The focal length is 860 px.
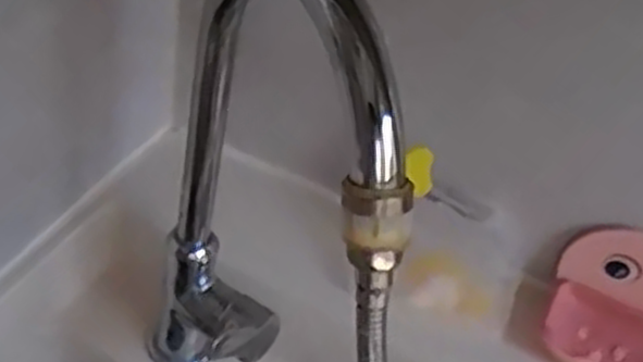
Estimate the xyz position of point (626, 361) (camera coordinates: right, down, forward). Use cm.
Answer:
(20.7, 12.6, 66.4)

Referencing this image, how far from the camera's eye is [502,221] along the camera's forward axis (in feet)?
2.206

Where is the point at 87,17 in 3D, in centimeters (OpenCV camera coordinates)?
(-16.2, -11.4, 57.9)

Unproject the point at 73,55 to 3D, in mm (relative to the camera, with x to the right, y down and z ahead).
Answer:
(-172, -87, 579)

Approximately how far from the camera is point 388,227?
37.7 centimetres

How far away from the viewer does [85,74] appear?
60.2cm

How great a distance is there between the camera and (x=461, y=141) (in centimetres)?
65.6

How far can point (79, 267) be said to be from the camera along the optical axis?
691 millimetres

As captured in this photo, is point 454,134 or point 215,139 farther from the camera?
point 454,134

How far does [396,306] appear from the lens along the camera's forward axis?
2.195 ft

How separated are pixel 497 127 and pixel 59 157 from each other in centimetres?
31.5

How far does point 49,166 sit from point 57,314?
0.463 ft

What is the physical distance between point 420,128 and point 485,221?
3.31 inches

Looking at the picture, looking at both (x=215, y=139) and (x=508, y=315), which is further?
(x=508, y=315)

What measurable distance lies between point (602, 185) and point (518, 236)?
0.067 metres

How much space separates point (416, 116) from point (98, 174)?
0.255 meters

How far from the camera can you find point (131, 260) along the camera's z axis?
2.443 ft

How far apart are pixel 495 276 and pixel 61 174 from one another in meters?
0.334

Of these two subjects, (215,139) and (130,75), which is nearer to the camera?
(215,139)

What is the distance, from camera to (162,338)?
26.11 inches

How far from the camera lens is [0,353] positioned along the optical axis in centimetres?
63.8
